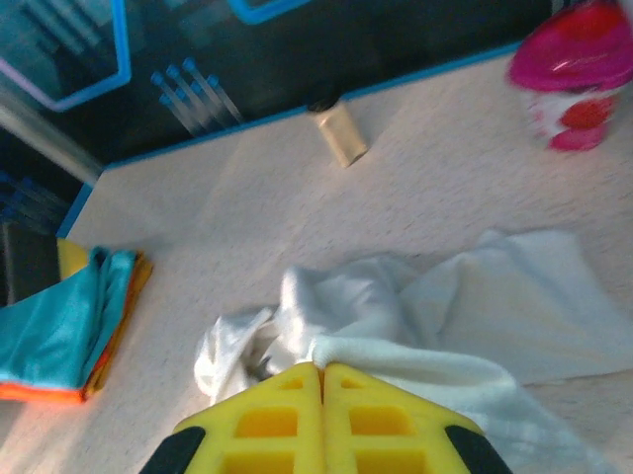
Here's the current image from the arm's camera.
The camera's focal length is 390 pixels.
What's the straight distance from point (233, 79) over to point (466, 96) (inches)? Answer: 14.5 inches
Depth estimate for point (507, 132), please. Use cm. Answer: 43.3 centimeters
